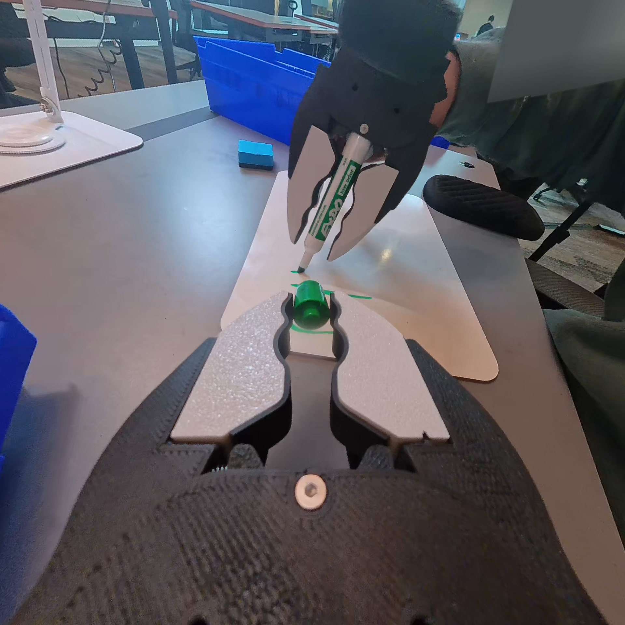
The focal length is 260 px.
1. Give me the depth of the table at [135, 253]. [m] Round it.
It's 0.24 m away.
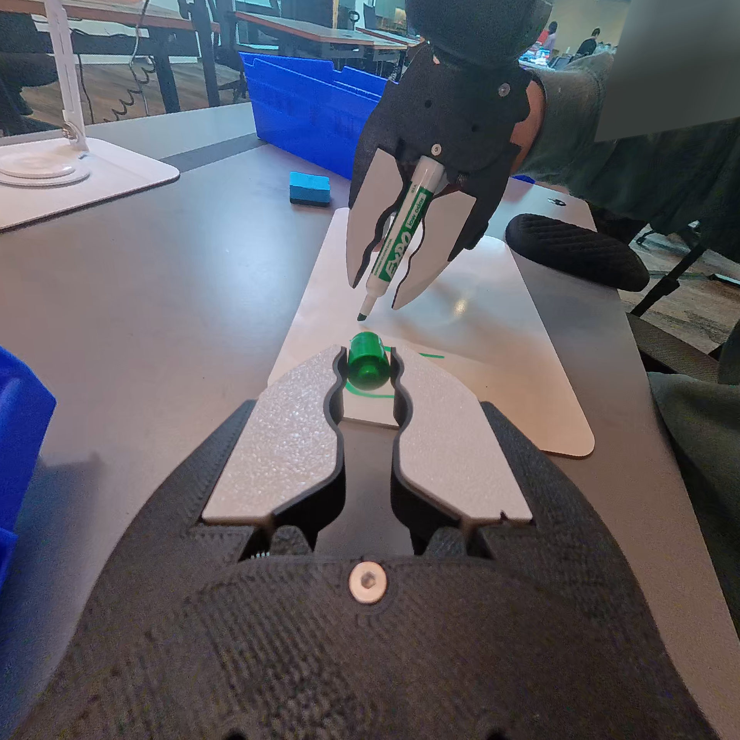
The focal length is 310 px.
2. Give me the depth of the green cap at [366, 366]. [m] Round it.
It's 0.12 m away.
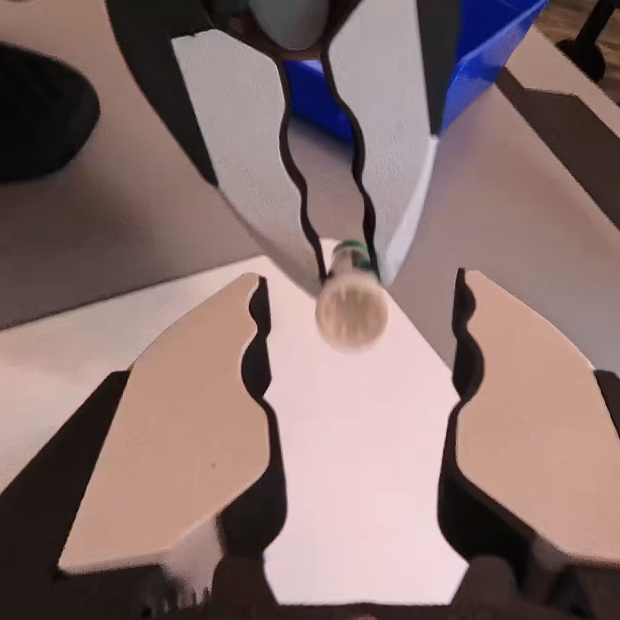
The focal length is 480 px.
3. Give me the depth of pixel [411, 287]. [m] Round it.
It's 0.32 m away.
